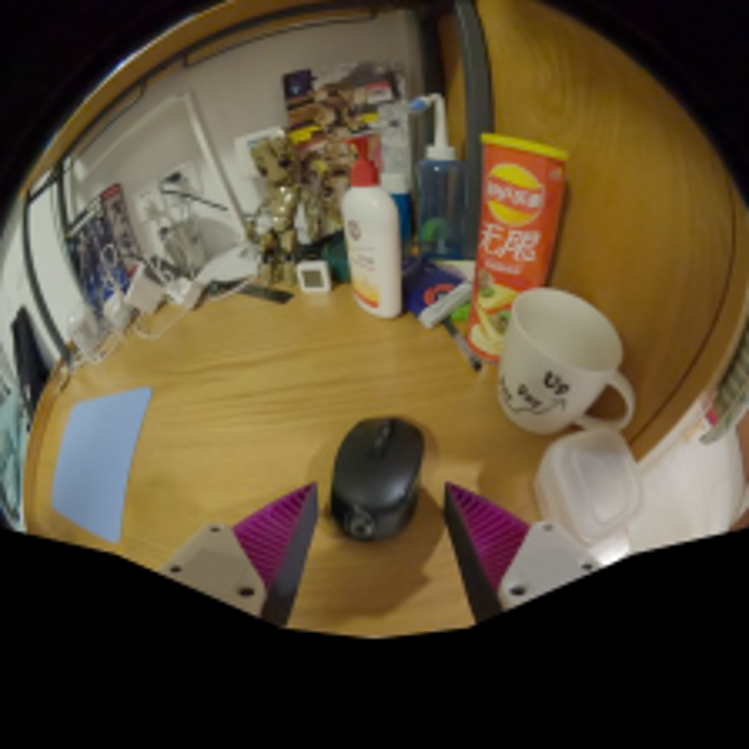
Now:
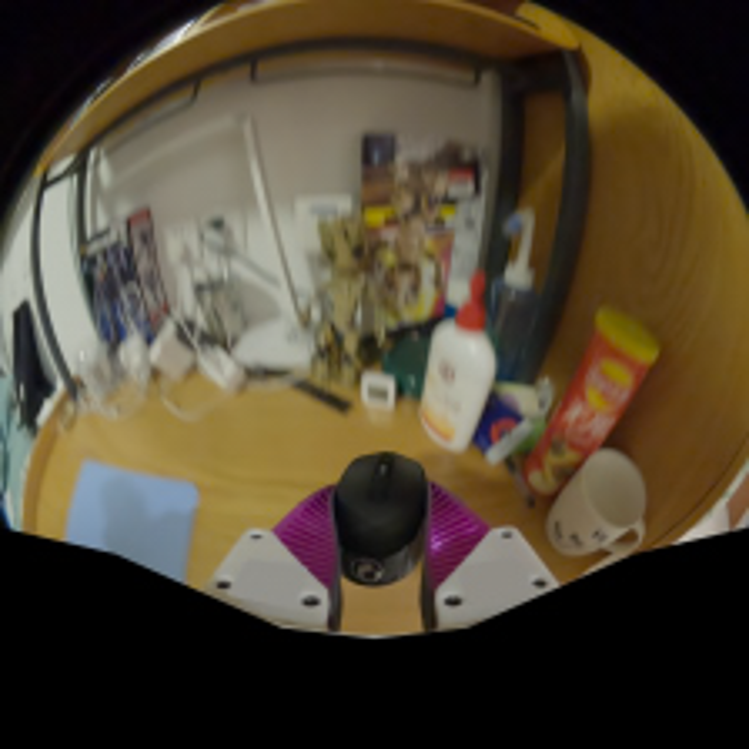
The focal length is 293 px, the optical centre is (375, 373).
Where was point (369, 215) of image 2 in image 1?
[296, 135]
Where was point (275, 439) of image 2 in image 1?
[221, 334]
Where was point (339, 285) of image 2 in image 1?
[275, 197]
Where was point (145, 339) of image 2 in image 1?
[122, 288]
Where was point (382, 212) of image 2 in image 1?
[309, 130]
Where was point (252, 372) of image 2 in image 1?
[208, 288]
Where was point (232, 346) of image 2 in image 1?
[195, 274]
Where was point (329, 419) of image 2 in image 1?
[270, 310]
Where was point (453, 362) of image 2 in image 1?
[356, 219]
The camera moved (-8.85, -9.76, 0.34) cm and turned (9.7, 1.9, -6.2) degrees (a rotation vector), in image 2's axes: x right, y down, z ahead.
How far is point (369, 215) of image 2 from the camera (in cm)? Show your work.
Same point in image 1: (296, 135)
Lens distortion: too large to triangulate
Depth by eye ≈ 38.3 cm
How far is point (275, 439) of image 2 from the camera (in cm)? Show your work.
Same point in image 1: (221, 334)
Lens distortion: too large to triangulate
Depth by eye ≈ 34.6 cm
